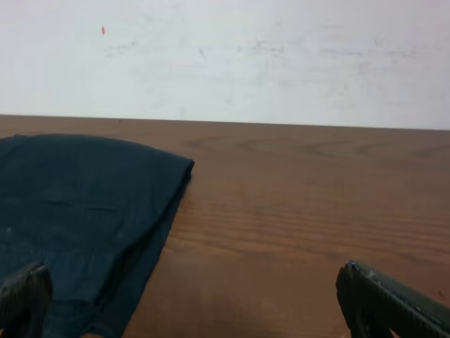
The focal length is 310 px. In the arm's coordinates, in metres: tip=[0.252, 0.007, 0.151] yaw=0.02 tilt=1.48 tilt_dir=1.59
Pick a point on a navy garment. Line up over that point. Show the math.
Navy garment: pixel (61, 201)
Going straight down, the gripper lands: below the picture
Gap right in the picture ≈ -0.138 m
Gap up in the picture ≈ 0.189 m
Picture right, in the arm's axes = (cos(yaw), sin(yaw)) = (cos(0.02), sin(0.02)) = (1.000, 0.020)
Picture up, in the arm's axes = (-sin(yaw), cos(yaw)) = (-0.020, 1.000)
Move = gap right · picture right + gap up · picture up = -0.138 · (1.000, 0.020) + 0.189 · (-0.020, 1.000) = (-0.142, 0.186) m
Target = tip + move = (0.252, 0.007) + (-0.142, 0.186) = (0.110, 0.193) m
Length of the move = √((-0.142)² + 0.186²) = 0.234 m
Already lined up (within 0.02 m)? 0.234 ≥ 0.02, so no
